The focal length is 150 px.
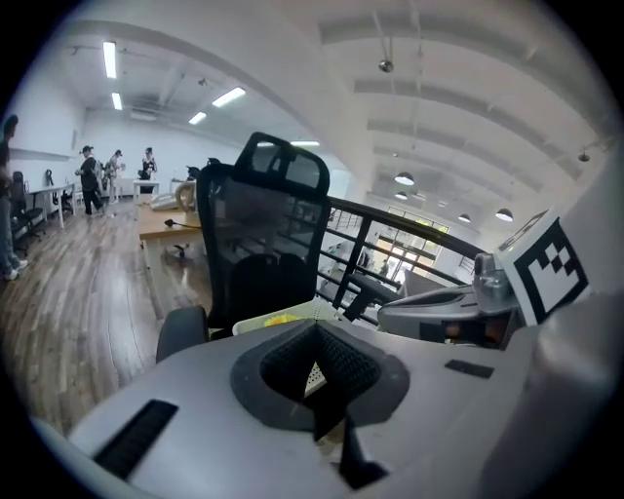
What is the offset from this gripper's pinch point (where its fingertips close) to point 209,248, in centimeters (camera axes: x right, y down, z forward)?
(-31.1, -5.0, 26.8)

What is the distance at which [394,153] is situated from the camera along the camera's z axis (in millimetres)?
4167

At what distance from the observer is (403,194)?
5.587 metres

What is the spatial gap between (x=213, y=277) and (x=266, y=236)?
0.219 meters

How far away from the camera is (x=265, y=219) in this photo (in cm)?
48.6

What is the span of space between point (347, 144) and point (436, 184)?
4117 millimetres

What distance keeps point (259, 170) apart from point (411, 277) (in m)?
0.802

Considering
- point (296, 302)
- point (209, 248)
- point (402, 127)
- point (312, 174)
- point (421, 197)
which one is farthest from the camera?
point (421, 197)

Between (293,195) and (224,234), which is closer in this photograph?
(224,234)

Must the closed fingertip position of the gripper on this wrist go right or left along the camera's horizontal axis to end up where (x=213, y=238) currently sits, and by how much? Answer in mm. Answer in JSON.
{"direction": "left", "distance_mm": 301}

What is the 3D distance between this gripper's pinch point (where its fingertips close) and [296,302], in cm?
57.5

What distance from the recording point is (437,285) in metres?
0.613

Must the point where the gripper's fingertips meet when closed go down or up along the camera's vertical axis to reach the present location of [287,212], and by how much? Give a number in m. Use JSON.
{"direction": "up", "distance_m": 0.180}

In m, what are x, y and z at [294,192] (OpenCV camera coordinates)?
(-0.069, -0.203, 0.529)

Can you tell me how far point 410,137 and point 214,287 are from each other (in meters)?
5.209

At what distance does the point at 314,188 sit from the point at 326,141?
109.76 inches

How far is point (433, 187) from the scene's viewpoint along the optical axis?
4.734 meters

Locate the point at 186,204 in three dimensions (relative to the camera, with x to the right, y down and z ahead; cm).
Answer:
(-59.3, -20.1, 55.3)

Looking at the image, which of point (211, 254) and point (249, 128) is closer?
point (211, 254)

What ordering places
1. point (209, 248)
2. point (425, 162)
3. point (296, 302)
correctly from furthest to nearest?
point (425, 162)
point (296, 302)
point (209, 248)

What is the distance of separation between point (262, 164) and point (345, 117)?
3.504 meters

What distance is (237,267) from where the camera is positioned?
0.448m

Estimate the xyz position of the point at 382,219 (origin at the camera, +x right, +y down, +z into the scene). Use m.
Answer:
(0.425, -0.168, 0.854)

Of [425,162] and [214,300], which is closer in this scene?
[214,300]

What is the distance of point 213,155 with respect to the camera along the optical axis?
416.6cm

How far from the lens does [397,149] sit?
153.65 inches

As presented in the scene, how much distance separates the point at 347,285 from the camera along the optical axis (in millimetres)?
1069
